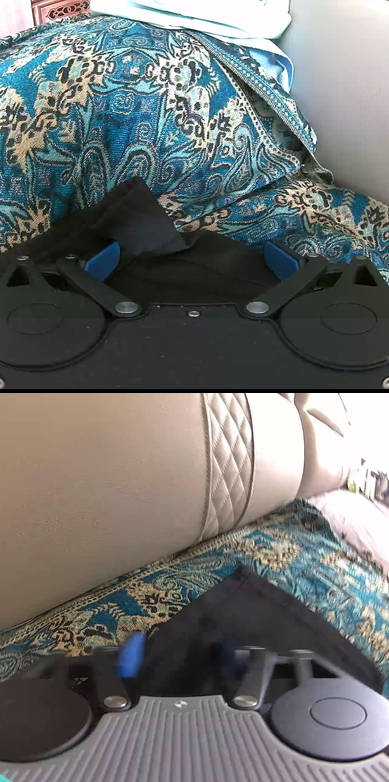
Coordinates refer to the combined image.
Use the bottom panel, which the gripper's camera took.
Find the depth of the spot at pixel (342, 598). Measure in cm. 23.3 centimeters
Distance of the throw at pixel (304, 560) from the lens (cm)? 27.7 centimeters
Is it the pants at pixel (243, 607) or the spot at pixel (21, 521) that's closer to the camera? the spot at pixel (21, 521)
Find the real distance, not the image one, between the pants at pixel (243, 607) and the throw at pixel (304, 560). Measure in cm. 14.4 centimeters
